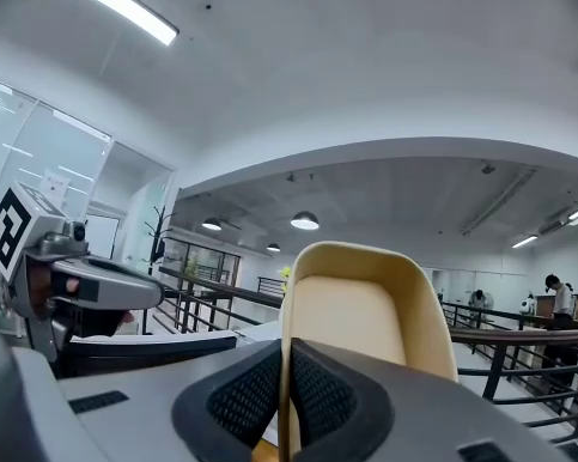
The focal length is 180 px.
camera range gap the spot at pixel (389, 128) over the spot at pixel (172, 350)	0.87 metres
extra depth of the spot at pixel (163, 152) over the spot at pixel (300, 137)	0.65 metres
real distance the spot at pixel (332, 146) to the spot at pixel (172, 350)	1.43 metres
camera-to-spot at pixel (187, 129) distance	2.44 metres
the spot at pixel (175, 170) distance from lens	2.29 metres
the spot at pixel (332, 146) distance to camera	1.29 metres
